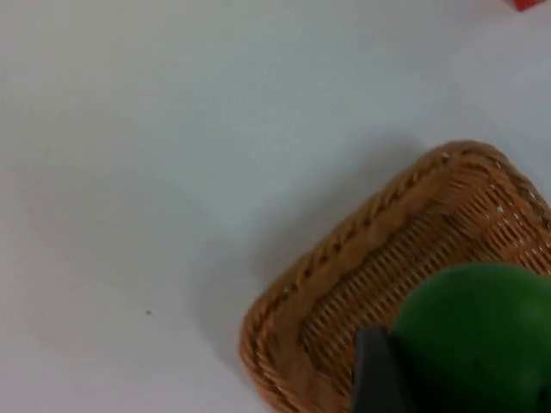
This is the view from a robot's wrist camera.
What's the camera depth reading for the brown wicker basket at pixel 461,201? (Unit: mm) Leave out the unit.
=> 335
